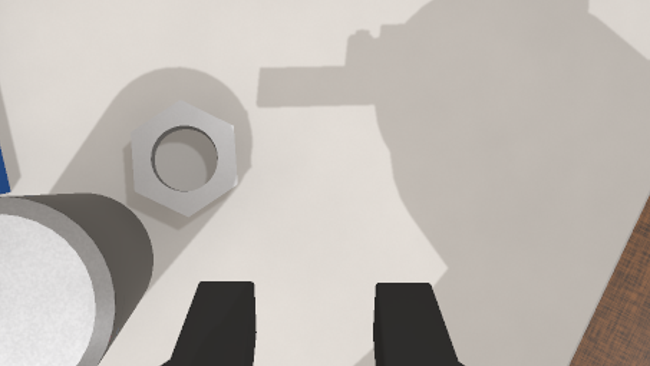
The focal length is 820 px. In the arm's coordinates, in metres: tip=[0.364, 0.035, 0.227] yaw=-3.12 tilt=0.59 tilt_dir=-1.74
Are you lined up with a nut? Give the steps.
Nut: at (147, 155)
Where the gripper would land: (254, 236)
Gap right in the picture ≈ -0.041 m
Gap up in the picture ≈ 0.031 m
Picture right, in the arm's axes = (cos(yaw), sin(yaw)) = (cos(-3.12), sin(-3.12)) = (-1.000, -0.022)
Picture up, in the arm's axes = (-sin(yaw), cos(yaw)) = (0.022, -1.000)
Move = gap right × picture right + gap up × picture up = -0.041 × (-1.000, -0.022) + 0.031 × (0.022, -1.000) = (0.042, -0.030) m
Target = tip + move = (0.364, 0.035) + (0.042, -0.030) = (0.406, 0.005) m
Distance to move = √(0.042² + (-0.030)²) = 0.052 m
Lined up (within 0.02 m)? 0.052 ≥ 0.02, so no
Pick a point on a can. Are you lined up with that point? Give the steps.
Can: at (15, 299)
Where the gripper would land: (254, 236)
Gap right in the picture ≈ -0.062 m
Gap up in the picture ≈ -0.007 m
Picture right, in the arm's axes = (cos(yaw), sin(yaw)) = (cos(-3.12), sin(-3.12)) = (-1.000, -0.022)
Picture up, in the arm's axes = (-sin(yaw), cos(yaw)) = (0.022, -1.000)
Move = gap right × picture right + gap up × picture up = -0.062 × (-1.000, -0.022) + (-0.007) × (0.022, -1.000) = (0.062, 0.008) m
Target = tip + move = (0.364, 0.035) + (0.062, 0.008) = (0.426, 0.043) m
Distance to move = √(0.062² + 0.008²) = 0.063 m
Lined up (within 0.02 m)? 0.063 ≥ 0.02, so no
